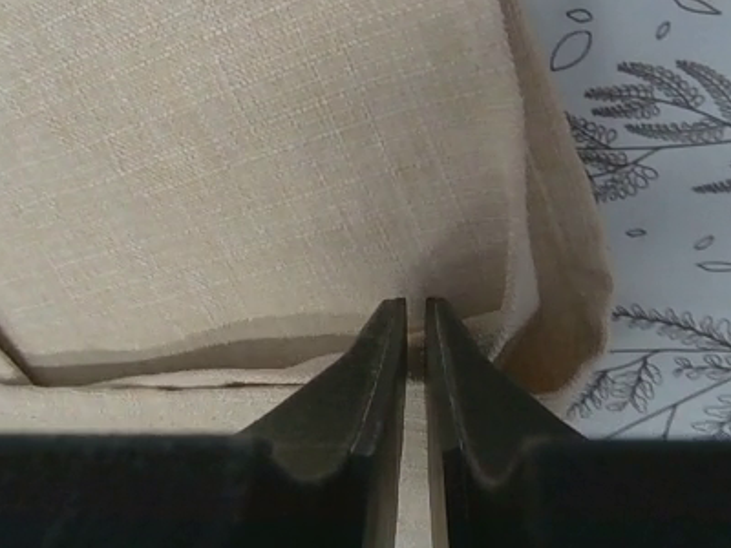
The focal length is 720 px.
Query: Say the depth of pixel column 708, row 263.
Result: The camera is 0.132 m from pixel column 708, row 263.
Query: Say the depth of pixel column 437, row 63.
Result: The camera is 0.125 m from pixel column 437, row 63.
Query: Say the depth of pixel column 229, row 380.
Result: The camera is 0.181 m from pixel column 229, row 380.
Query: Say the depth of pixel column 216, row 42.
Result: The camera is 0.137 m from pixel column 216, row 42.
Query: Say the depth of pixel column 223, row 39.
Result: The camera is 0.136 m from pixel column 223, row 39.
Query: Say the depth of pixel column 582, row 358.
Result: The camera is 0.147 m from pixel column 582, row 358.
